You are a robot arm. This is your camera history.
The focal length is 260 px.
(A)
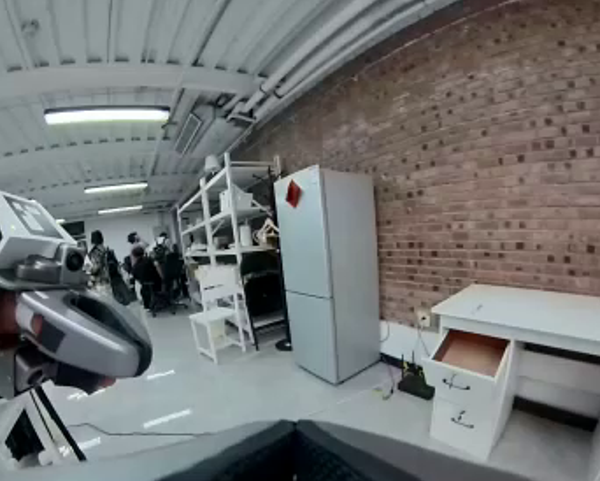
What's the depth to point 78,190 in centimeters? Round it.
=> 459 centimetres
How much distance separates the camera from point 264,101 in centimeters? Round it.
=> 275 centimetres
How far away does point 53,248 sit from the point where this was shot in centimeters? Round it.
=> 18 centimetres
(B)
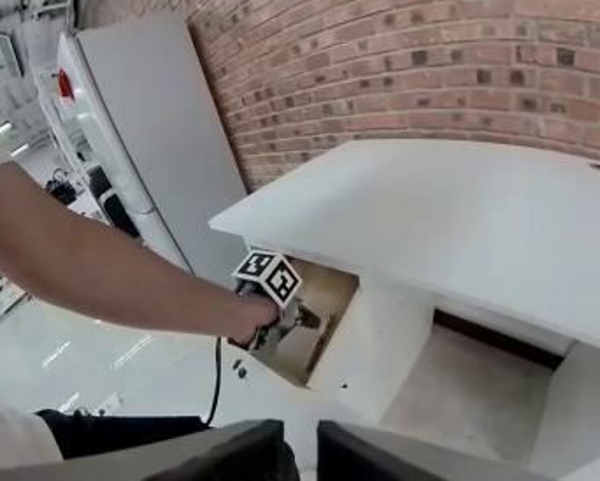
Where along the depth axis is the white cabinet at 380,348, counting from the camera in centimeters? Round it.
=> 56 centimetres
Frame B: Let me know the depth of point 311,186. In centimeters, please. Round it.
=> 61 centimetres
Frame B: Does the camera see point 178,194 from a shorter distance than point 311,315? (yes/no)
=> no
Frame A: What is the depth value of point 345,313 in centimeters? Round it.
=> 178 centimetres
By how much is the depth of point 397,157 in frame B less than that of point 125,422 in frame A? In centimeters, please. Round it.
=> 71 centimetres
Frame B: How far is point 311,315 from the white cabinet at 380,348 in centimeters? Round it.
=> 21 centimetres
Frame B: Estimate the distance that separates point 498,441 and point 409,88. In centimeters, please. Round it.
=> 113 centimetres
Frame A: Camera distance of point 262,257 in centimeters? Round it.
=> 274 centimetres
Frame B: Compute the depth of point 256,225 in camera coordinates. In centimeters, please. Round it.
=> 51 centimetres
